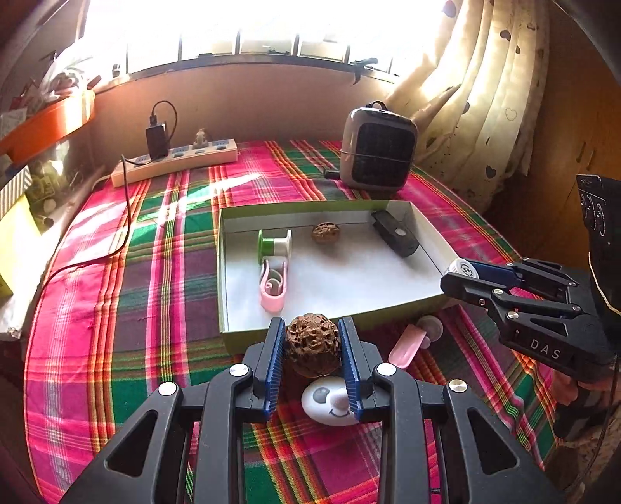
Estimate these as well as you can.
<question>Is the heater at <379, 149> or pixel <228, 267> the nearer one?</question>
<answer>pixel <228, 267></answer>
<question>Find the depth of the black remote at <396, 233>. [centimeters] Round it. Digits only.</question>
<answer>26</answer>
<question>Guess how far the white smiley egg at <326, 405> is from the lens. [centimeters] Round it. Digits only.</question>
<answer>13</answer>
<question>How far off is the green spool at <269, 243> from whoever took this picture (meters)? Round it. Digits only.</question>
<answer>0.22</answer>
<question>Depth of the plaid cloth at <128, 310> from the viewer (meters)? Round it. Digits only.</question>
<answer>0.17</answer>
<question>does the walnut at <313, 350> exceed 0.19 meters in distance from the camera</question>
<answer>No</answer>
